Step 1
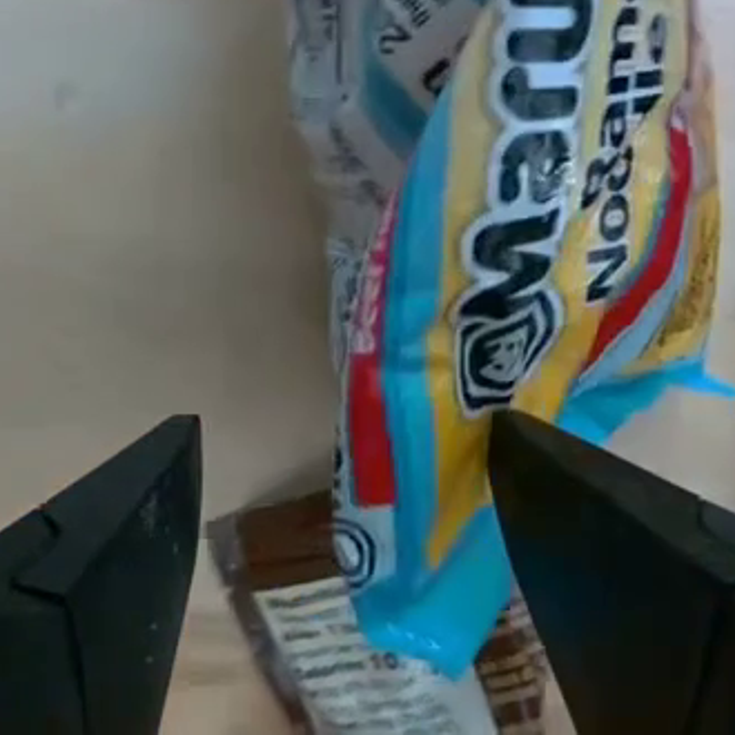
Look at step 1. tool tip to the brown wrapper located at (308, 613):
6 centimetres
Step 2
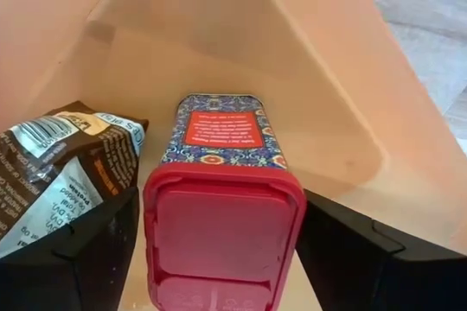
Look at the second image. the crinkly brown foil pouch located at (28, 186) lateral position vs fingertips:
Left 7 centimetres
